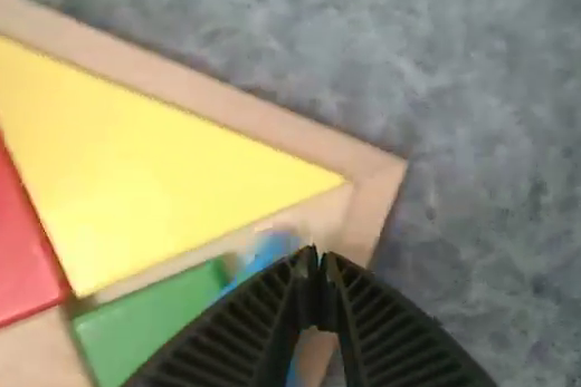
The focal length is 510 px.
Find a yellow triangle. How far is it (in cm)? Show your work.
Position in the image: (134, 182)
Endpoints: (88, 293), (166, 105)
Apparent size = √((166 - 88)² + (293 - 105)²) = 204 px
Real size ≈ 4.8 cm
Depth = focal length × real size / apparent size = 510 × 4.8 / 204 = 12.0 cm
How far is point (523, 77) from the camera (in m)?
0.13
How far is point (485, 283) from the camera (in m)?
0.13
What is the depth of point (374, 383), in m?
0.09
